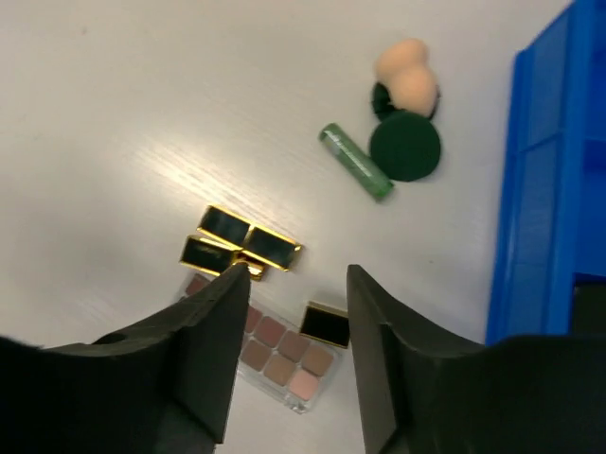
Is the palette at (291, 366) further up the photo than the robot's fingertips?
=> no
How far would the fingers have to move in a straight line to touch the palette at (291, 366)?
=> 16.0 centimetres
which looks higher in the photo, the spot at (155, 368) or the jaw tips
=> the jaw tips
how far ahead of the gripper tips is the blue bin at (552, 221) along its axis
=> 5.5 centimetres
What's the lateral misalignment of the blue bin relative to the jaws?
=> 14.2 centimetres to the right
